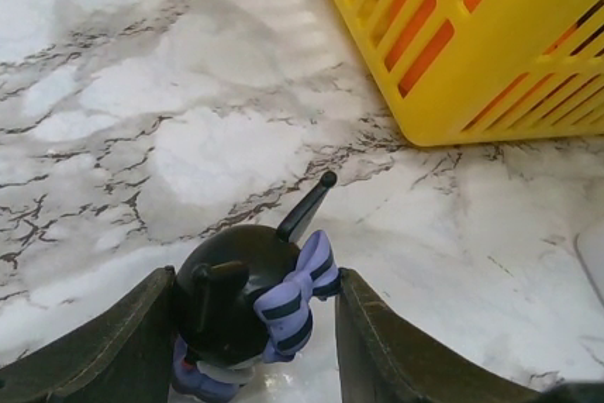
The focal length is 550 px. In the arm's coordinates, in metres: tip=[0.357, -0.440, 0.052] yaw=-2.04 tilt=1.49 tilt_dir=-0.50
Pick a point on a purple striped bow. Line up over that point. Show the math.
Purple striped bow: pixel (282, 307)
Where the gripper would land: (257, 284)
Offset right in the picture: about -0.003 m
Offset up in the picture: about -0.020 m
Picture right, in the arm's axes = (cos(yaw), sin(yaw)) = (cos(-2.04), sin(-2.04)) = (-0.452, -0.892)
Picture up, in the arm's axes = (-sin(yaw), cos(yaw)) = (0.892, -0.452)
Move = offset right * picture right + offset up * picture up = -0.003 * (-0.452, -0.892) + (-0.020) * (0.892, -0.452) = (-0.016, 0.012) m
Target = tip + move = (0.357, -0.440) + (-0.016, 0.012) = (0.341, -0.428) m
Length of the move = sqrt((-0.016)^2 + 0.012^2) = 0.02000 m
Lined up before moving (within 0.02 m)? 0.02000 >= 0.02, so no
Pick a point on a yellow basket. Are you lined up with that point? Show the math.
Yellow basket: pixel (597, 35)
Where the gripper would land: (257, 284)
Offset right in the picture: about 0.105 m
Offset up in the picture: about 0.091 m
Picture right, in the arm's axes = (cos(yaw), sin(yaw)) = (cos(-2.04), sin(-2.04)) = (-0.452, -0.892)
Picture up, in the arm's axes = (-sin(yaw), cos(yaw)) = (0.892, -0.452)
Move = offset right * picture right + offset up * picture up = 0.105 * (-0.452, -0.892) + 0.091 * (0.892, -0.452) = (0.034, -0.135) m
Target = tip + move = (0.357, -0.440) + (0.034, -0.135) = (0.391, -0.575) m
Length of the move = sqrt(0.034^2 + (-0.135)^2) = 0.139 m
Lined up (within 0.02 m)? 0.139 >= 0.02, so no
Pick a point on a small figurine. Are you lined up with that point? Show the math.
Small figurine: pixel (247, 285)
Where the gripper would land: (257, 284)
Offset right in the picture: about -0.010 m
Offset up in the picture: about -0.014 m
Picture right, in the arm's axes = (cos(yaw), sin(yaw)) = (cos(-2.04), sin(-2.04)) = (-0.452, -0.892)
Picture up, in the arm's axes = (-sin(yaw), cos(yaw)) = (0.892, -0.452)
Move = offset right * picture right + offset up * picture up = -0.010 * (-0.452, -0.892) + (-0.014) * (0.892, -0.452) = (-0.008, 0.015) m
Target = tip + move = (0.357, -0.440) + (-0.008, 0.015) = (0.349, -0.425) m
Length of the move = sqrt((-0.008)^2 + 0.015^2) = 0.017 m
Lined up (within 0.02 m)? 0.017 < 0.02, so yes
